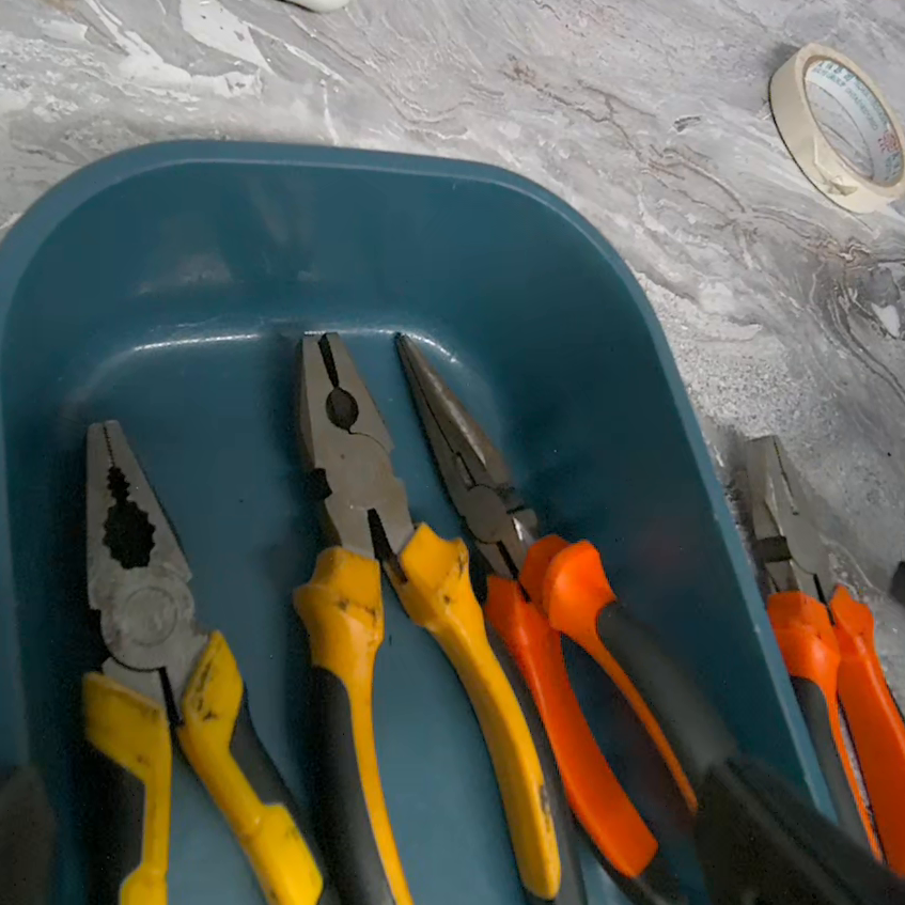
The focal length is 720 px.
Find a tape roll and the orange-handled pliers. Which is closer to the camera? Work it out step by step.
Tape roll: pixel (841, 131), depth: about 41.2 cm
Orange-handled pliers: pixel (549, 586), depth: about 18.5 cm
Comparison: 18.5 < 41.2
Closer to the camera: orange-handled pliers
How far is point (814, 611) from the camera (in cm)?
24.8
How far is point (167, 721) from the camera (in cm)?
15.4
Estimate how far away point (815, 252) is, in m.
0.361
